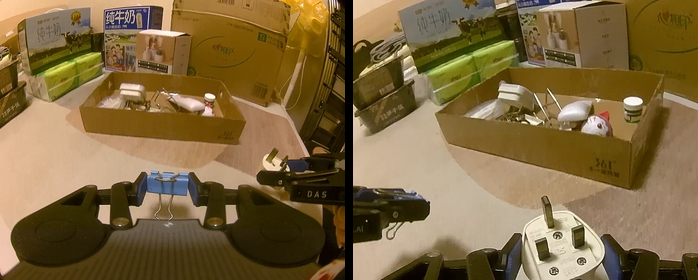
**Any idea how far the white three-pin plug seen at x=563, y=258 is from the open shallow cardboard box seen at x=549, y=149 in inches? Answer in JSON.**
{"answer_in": 7.7}

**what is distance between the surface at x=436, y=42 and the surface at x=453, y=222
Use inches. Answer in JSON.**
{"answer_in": 21.5}

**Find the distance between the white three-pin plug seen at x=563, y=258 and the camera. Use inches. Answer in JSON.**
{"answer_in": 4.5}

